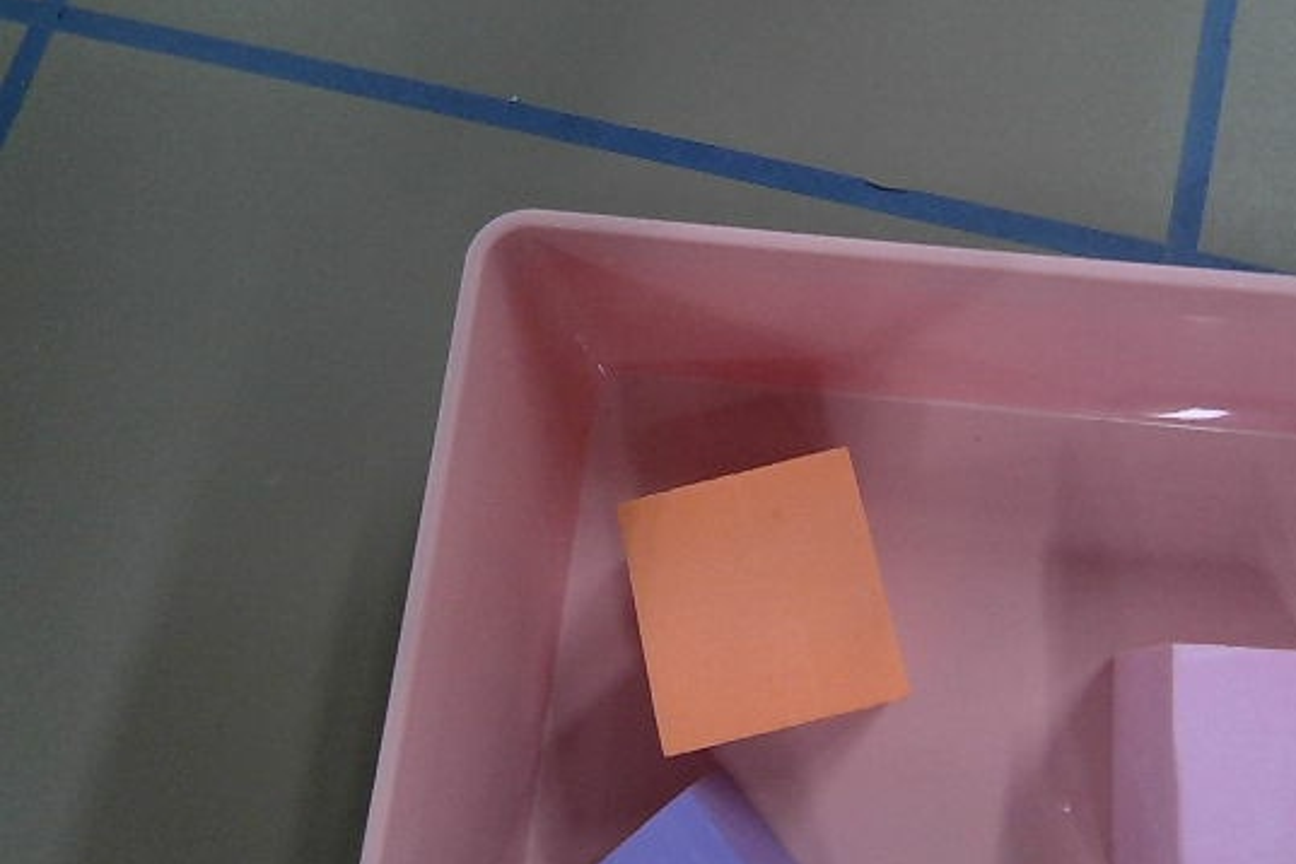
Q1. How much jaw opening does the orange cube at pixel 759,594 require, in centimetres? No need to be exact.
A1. I'd put it at 6 centimetres.

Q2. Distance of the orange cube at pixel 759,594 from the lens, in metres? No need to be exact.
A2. About 0.28 metres.

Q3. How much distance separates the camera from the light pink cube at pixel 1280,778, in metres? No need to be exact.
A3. Its depth is about 0.26 metres.

